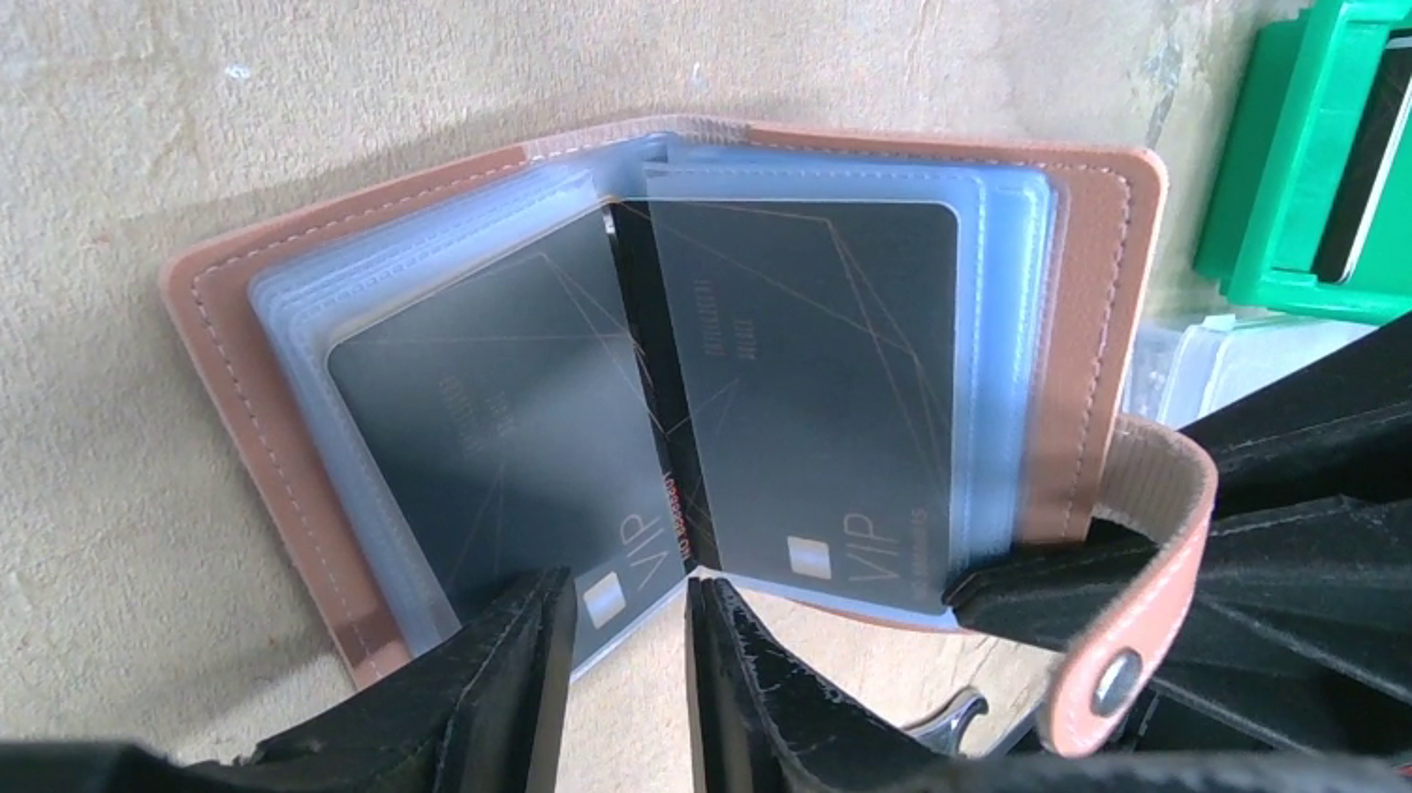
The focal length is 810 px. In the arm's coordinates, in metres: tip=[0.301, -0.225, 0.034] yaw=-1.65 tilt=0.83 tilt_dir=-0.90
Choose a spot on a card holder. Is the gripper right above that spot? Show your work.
Card holder: at (1151, 493)
Where the gripper would land: (592, 567)
Error right in the image ≈ 0.052 m
Error up in the image ≈ 0.025 m
Image right, in the arm's axes = (cos(yaw), sin(yaw)) = (cos(-1.65), sin(-1.65)) = (-0.079, -0.997)
Image up, in the arm's axes = (-sin(yaw), cos(yaw)) = (0.997, -0.079)
Move = error right × image right + error up × image up = 0.052 × (-0.079, -0.997) + 0.025 × (0.997, -0.079) = (0.021, -0.054) m
Target = tip + move = (0.301, -0.225) + (0.021, -0.054) = (0.322, -0.279) m
Length of the move = √(0.021² + (-0.054)²) = 0.058 m
Lined up (within 0.02 m)? 0.058 ≥ 0.02, so no
